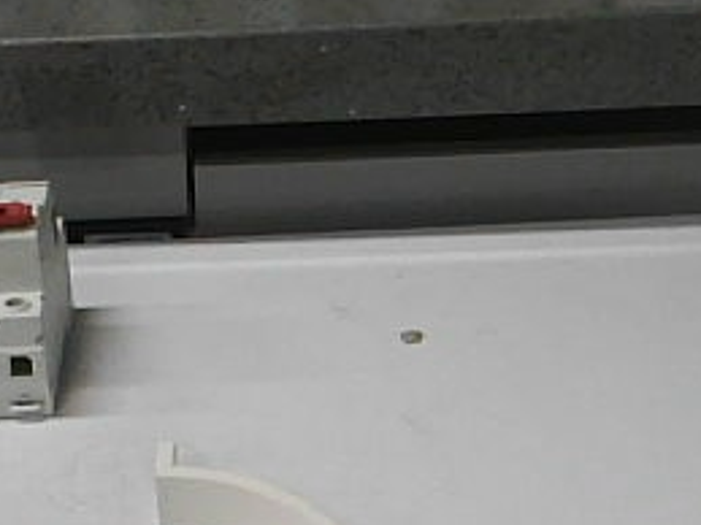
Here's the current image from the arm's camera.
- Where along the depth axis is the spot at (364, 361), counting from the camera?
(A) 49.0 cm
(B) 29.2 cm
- (A)
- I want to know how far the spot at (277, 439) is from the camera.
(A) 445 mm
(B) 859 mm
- (A)
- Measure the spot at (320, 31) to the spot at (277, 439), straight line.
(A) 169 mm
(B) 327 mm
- (A)
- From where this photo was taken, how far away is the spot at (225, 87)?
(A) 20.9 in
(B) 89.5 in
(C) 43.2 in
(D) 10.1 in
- (A)
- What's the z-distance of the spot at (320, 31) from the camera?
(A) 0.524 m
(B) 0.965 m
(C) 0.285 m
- (A)
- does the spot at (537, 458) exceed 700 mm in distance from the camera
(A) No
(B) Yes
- (A)
